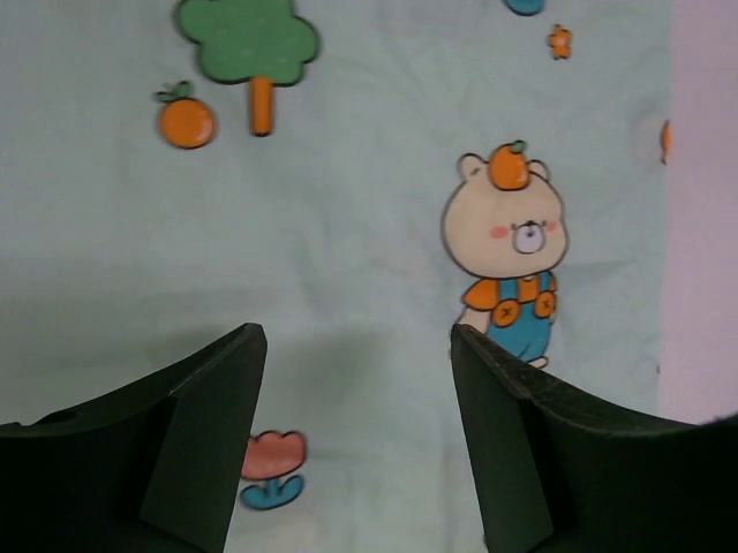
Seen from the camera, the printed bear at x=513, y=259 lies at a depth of 226 mm.
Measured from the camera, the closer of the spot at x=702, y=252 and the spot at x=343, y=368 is the spot at x=343, y=368.
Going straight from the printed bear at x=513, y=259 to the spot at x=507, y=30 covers 110 mm.
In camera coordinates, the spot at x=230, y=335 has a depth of 128 mm.
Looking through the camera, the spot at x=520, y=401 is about 82 mm away.
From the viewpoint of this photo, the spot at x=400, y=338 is 208 mm away.
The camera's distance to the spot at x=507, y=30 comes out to 215 mm.
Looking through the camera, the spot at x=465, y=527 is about 231 mm away.
